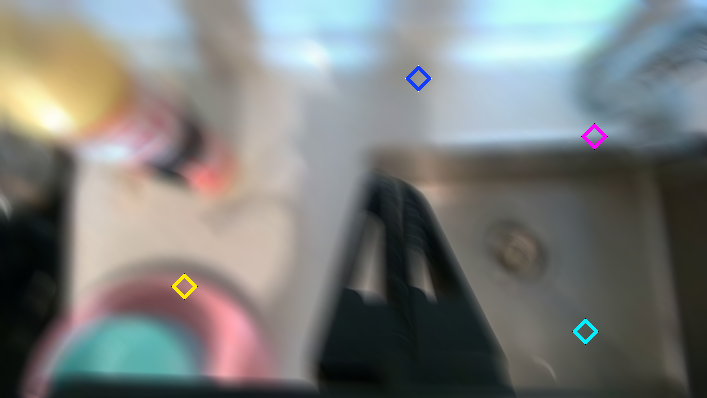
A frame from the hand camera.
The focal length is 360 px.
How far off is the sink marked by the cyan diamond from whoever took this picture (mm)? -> 565 mm.
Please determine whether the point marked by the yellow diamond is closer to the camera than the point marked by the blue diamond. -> Yes.
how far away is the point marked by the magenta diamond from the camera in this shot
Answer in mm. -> 388 mm.
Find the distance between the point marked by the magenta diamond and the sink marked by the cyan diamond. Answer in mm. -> 340 mm.
